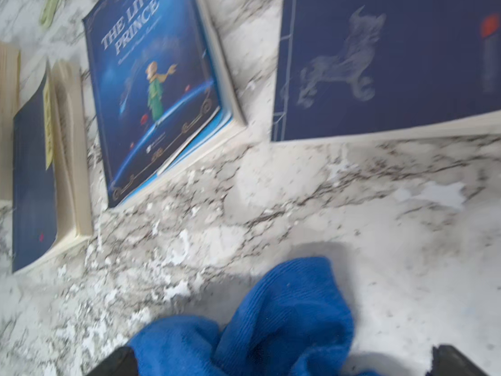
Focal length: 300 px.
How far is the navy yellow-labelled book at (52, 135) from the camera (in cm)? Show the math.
Real size: about 19.5 cm
Endpoints: (52, 65), (52, 257)
Apparent size = 257 - 65 = 192 px
Depth = focal length * real size / apparent size = 300 * 19.5 / 192 = 30.5 cm
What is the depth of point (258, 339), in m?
0.171
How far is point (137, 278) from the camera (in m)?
0.247
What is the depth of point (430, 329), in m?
0.147
